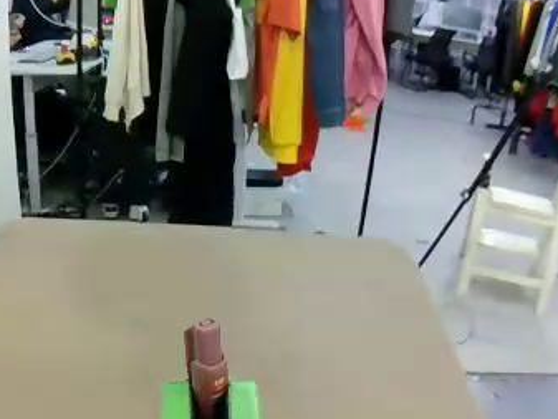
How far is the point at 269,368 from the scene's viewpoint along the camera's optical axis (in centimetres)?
57.4

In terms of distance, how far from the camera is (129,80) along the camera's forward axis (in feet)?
5.91

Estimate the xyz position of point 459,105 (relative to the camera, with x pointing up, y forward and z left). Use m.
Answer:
(1.213, 6.701, -2.098)

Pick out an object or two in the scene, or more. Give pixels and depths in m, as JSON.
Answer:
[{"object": "pen", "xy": [206, 394], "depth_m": 0.133}]

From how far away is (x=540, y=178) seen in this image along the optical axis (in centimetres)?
423.3

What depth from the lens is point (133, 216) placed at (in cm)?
310.4

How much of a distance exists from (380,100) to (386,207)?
1.62 m

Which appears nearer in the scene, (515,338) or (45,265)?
(45,265)

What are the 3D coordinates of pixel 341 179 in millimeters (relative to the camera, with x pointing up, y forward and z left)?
(196, 3913, -413)

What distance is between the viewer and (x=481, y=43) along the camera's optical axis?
19.690ft

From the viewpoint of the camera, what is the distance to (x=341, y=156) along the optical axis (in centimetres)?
435.9

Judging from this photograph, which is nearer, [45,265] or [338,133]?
[45,265]

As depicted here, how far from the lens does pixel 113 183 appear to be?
300.1 centimetres

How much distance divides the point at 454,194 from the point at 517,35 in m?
1.86

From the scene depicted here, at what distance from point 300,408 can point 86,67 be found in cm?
256.8

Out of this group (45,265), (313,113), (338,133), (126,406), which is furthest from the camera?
(338,133)

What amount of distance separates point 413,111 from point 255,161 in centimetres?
304.0

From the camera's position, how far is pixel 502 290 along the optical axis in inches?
108.67
